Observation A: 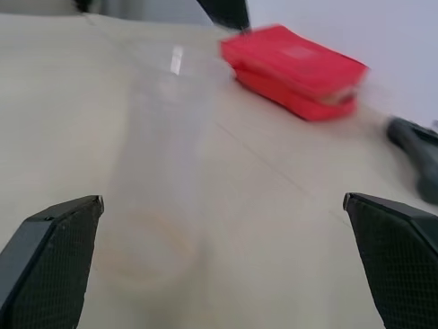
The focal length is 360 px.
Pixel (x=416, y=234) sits seven centimetres from the camera.
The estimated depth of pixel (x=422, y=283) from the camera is seven centimetres.
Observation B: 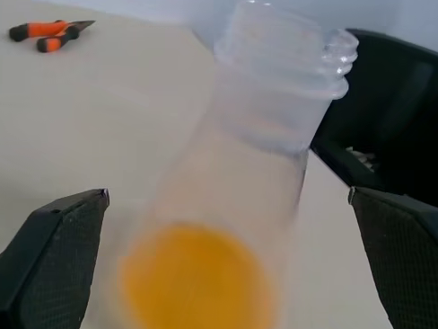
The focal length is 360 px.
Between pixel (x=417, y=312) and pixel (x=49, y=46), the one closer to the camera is pixel (x=417, y=312).
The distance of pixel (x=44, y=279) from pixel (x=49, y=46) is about fifty-one centimetres.
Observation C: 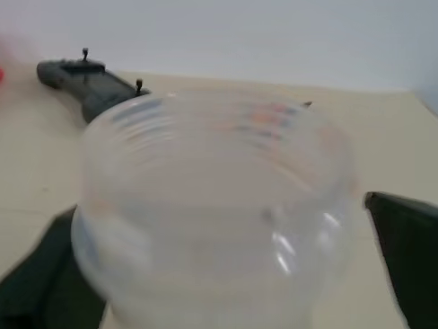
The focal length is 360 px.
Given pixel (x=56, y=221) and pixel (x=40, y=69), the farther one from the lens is pixel (x=40, y=69).
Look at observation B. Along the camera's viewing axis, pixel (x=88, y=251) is eight centimetres out.
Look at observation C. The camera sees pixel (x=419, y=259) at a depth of eight centimetres.
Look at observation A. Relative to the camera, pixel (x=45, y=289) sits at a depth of six centimetres.
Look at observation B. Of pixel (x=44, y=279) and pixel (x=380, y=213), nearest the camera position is pixel (x=44, y=279).
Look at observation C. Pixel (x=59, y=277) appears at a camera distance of six centimetres.
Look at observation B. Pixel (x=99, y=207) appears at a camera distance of nine centimetres.
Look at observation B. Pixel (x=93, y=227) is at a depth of nine centimetres.
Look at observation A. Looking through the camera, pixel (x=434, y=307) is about six centimetres away.
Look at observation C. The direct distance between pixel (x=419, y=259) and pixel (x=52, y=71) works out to fifty-nine centimetres.
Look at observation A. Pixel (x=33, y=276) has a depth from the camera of six centimetres.
